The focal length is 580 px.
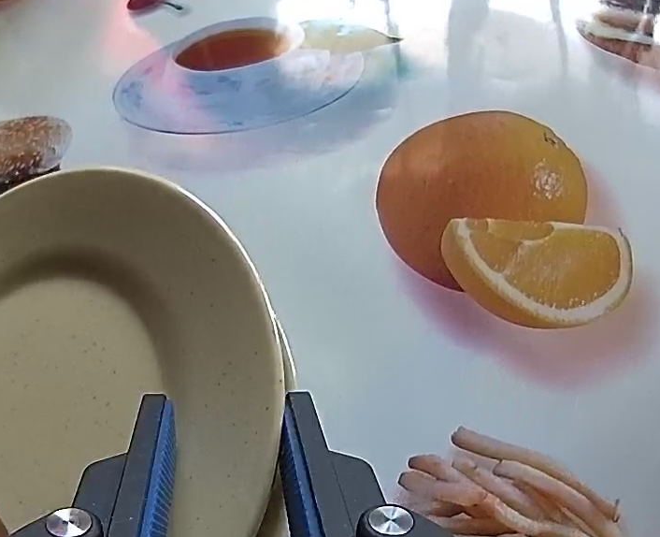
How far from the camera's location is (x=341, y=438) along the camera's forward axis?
14.4 centimetres

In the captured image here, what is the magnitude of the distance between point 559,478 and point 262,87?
0.550 feet

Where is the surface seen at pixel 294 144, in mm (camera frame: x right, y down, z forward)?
(-11, -42, 193)

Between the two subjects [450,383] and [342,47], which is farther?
[342,47]

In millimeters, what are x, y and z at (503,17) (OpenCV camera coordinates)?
(71, -95, 201)

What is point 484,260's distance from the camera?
158mm

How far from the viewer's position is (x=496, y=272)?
0.511 ft

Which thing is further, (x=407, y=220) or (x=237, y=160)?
(x=237, y=160)

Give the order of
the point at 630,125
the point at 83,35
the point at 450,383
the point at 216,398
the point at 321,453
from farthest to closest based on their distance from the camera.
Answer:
the point at 83,35 → the point at 630,125 → the point at 450,383 → the point at 216,398 → the point at 321,453

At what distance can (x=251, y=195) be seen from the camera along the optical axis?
0.613 feet

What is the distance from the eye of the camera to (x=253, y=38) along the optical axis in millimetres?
226

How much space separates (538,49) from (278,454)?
0.166 m

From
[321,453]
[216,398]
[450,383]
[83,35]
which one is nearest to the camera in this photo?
[321,453]

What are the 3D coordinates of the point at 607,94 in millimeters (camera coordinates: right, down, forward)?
(97, -57, 174)

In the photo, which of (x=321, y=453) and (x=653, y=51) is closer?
(x=321, y=453)

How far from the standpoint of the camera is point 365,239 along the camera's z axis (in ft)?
0.557

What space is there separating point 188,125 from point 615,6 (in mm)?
179

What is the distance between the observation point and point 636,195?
15.6 centimetres

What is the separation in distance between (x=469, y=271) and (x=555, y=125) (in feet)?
0.197

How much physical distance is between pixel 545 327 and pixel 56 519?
0.404ft

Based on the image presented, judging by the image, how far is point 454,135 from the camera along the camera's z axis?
0.180 meters

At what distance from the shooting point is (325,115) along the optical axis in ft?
0.644

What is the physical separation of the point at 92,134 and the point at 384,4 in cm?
13.5
